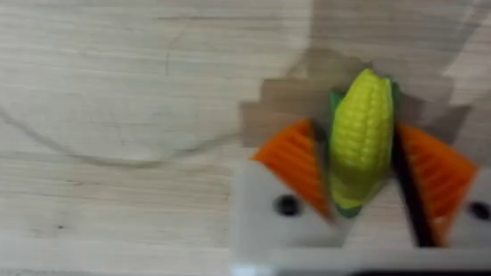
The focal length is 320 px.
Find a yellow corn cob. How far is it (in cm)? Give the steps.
Pixel: (362, 123)
Edges: (354, 213), (367, 69)
Size in pixels = √((367 - 354)² + (213 - 69)²) = 145 px
True size ≈ 8.8 cm
Depth = focal length × true size / size in pixels = 320 × 8.8 / 145 = 19.4 cm
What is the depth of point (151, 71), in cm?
17.4
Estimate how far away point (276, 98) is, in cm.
18.2
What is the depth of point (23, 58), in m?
0.170
